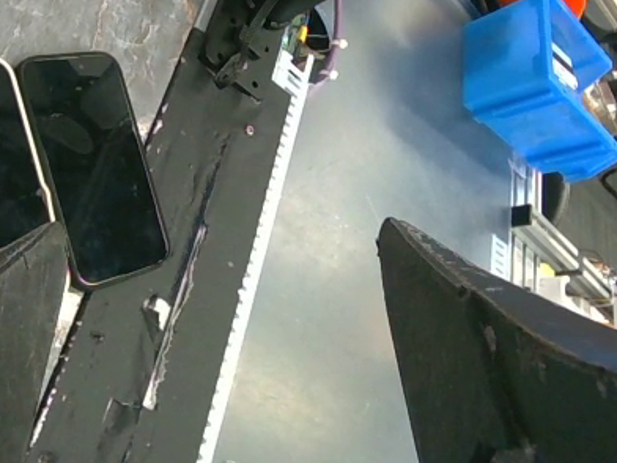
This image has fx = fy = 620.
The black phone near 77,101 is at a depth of 40 centimetres.
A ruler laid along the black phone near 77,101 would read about 15 centimetres.
